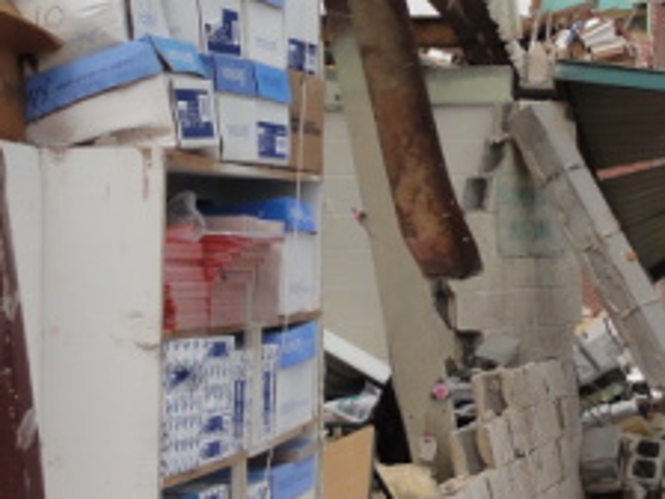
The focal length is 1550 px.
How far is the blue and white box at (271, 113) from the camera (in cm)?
502.0
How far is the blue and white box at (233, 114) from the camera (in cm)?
466.8
